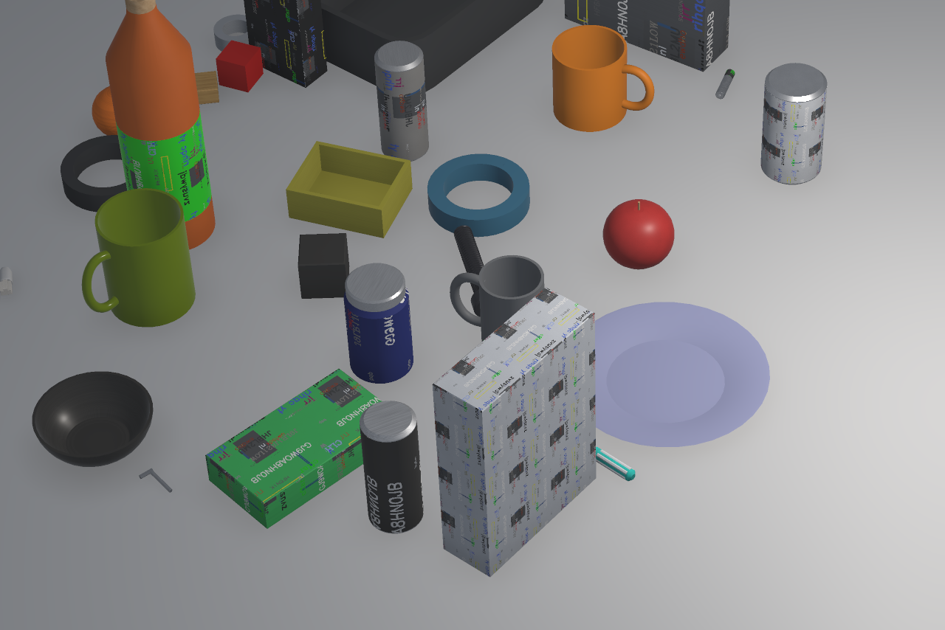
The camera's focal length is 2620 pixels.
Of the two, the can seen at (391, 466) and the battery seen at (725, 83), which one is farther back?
The battery.
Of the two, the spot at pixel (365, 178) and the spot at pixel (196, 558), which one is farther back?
The spot at pixel (365, 178).
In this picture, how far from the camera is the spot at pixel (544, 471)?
Approximately 2.44 m.
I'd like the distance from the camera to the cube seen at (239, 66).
Approximately 2.97 m.
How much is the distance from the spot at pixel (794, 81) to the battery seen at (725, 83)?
Approximately 0.19 m.
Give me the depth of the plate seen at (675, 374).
Approximately 2.63 m.
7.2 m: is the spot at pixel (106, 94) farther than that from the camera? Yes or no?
No.
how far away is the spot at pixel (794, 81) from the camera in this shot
Approximately 2.78 m.
